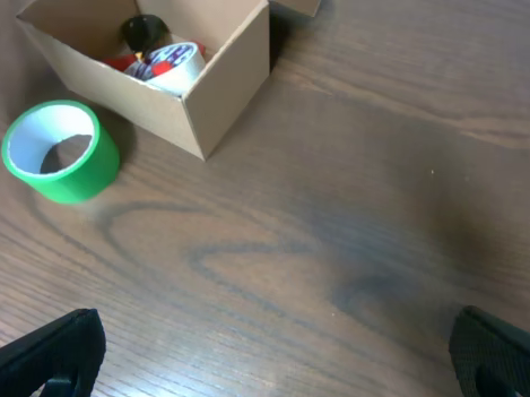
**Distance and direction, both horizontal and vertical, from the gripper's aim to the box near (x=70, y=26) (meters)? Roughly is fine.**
0.21 to the left, 0.08 up

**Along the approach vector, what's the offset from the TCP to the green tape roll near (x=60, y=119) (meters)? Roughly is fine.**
0.29

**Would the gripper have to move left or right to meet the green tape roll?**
left

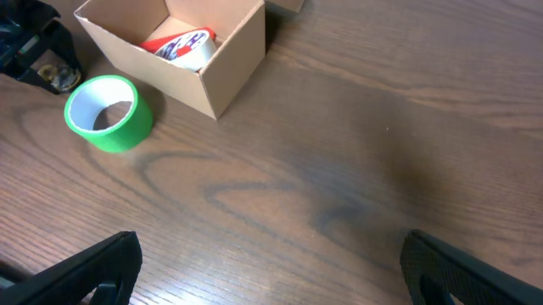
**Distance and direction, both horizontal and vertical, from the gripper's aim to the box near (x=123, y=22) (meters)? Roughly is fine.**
0.21 to the left, 0.08 up

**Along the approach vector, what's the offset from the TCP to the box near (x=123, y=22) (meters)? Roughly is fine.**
0.35

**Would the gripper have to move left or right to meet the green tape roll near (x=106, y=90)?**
left

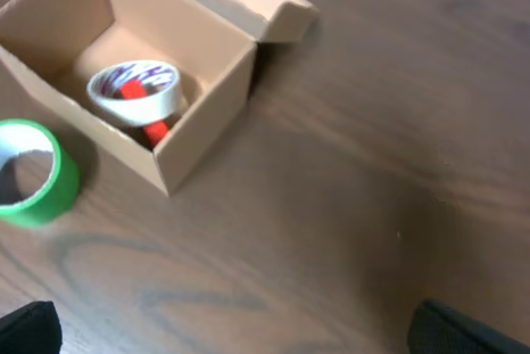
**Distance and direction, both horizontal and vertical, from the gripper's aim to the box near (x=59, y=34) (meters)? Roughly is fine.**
0.18 to the left, 0.06 up

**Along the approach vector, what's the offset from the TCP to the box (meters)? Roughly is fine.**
0.33

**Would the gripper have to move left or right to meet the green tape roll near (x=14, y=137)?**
left

